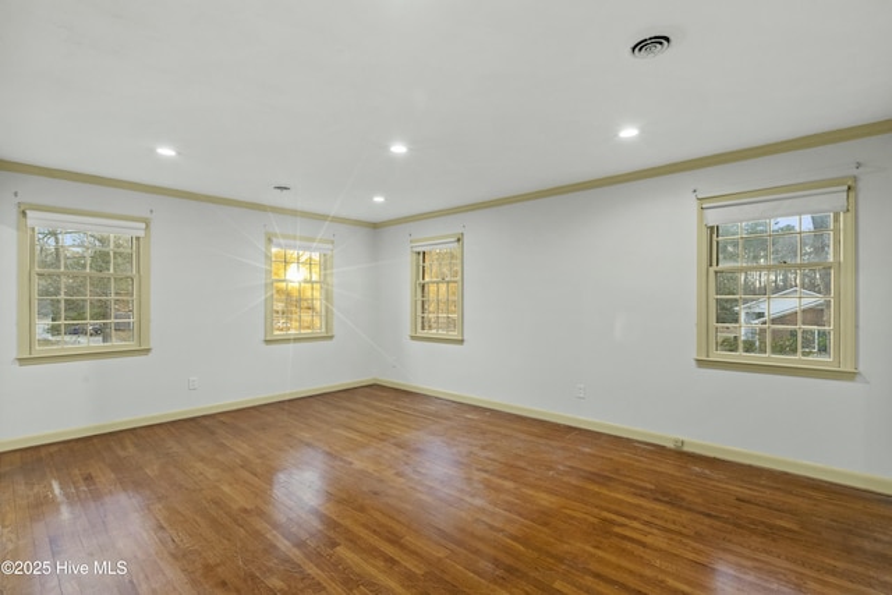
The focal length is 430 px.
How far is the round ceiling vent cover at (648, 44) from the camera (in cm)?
213.2
